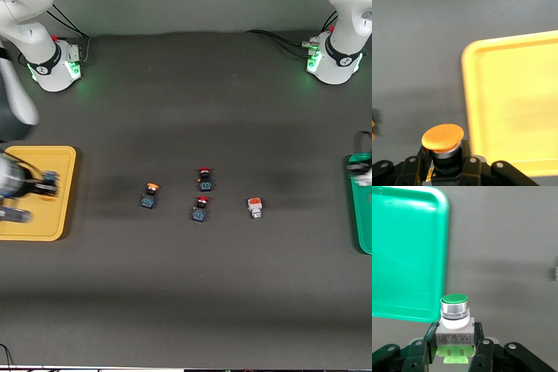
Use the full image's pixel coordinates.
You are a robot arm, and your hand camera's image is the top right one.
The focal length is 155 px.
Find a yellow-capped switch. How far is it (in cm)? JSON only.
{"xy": [443, 137], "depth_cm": 14.1}
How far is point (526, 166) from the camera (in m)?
0.392
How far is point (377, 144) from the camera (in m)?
0.423
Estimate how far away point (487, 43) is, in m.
0.295
